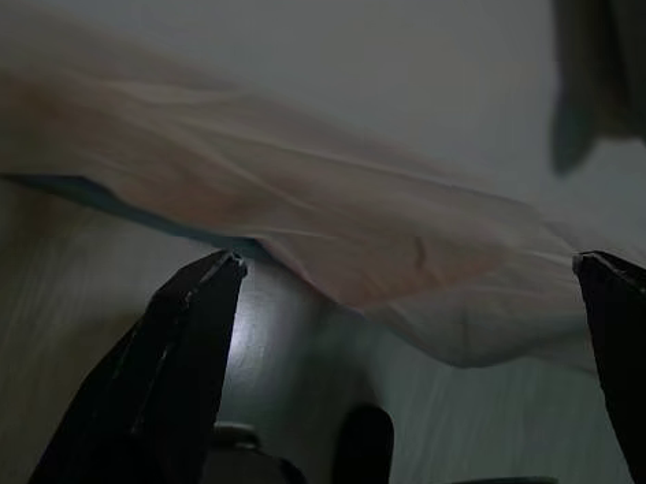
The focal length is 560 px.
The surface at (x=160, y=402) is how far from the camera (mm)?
75

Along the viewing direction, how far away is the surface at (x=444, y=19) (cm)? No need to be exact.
22

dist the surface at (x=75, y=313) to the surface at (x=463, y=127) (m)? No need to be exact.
0.50

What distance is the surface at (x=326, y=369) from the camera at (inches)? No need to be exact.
26

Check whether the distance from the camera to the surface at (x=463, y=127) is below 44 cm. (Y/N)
Y

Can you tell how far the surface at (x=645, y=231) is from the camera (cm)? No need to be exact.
25

